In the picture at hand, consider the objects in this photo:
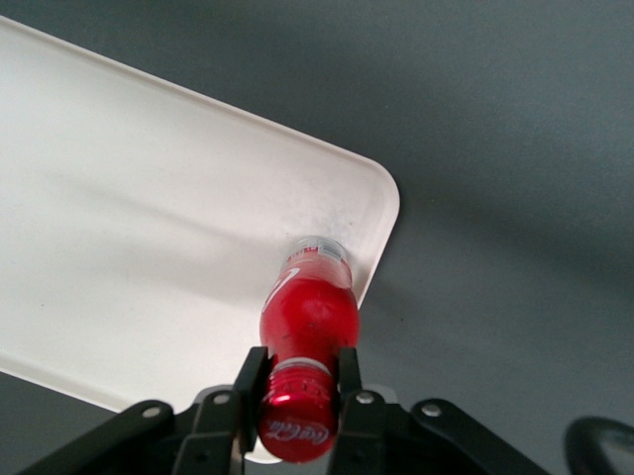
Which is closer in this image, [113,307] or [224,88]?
[224,88]

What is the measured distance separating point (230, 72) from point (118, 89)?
85mm

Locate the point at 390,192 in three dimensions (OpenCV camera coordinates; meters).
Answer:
(0.053, -0.035, 0.292)

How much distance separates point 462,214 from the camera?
0.298 meters

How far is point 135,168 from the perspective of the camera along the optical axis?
292mm

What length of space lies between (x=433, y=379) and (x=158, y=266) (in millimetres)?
243

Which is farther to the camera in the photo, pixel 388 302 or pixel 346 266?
pixel 388 302

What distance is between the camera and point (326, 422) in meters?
0.115

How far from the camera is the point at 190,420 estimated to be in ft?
0.337

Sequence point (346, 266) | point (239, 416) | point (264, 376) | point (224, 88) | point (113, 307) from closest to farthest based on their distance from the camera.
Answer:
point (239, 416) < point (264, 376) < point (346, 266) < point (224, 88) < point (113, 307)

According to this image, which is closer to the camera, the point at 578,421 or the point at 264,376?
the point at 264,376

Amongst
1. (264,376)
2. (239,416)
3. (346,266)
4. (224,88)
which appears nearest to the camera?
(239,416)

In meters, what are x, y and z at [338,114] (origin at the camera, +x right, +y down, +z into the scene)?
(0.013, -0.093, 0.288)

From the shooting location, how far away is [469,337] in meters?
0.312

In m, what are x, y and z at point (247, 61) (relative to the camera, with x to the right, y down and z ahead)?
(-0.055, -0.131, 0.282)

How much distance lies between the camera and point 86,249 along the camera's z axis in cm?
30.0

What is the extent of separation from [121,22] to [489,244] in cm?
32.6

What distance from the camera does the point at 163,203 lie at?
295 millimetres

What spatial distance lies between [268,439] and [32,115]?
12.08 inches

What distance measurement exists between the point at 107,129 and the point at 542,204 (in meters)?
0.341

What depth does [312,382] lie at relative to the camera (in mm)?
121

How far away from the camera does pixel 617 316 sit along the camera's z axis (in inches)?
12.19

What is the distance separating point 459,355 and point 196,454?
0.279 metres
